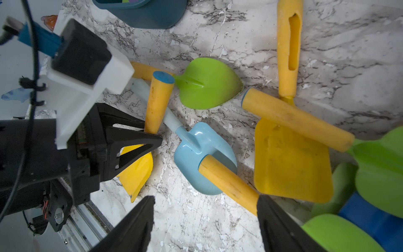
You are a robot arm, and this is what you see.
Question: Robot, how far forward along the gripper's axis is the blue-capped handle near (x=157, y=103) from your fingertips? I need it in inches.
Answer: 3.7 in

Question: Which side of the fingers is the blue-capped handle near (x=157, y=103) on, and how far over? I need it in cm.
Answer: left 5.2 cm

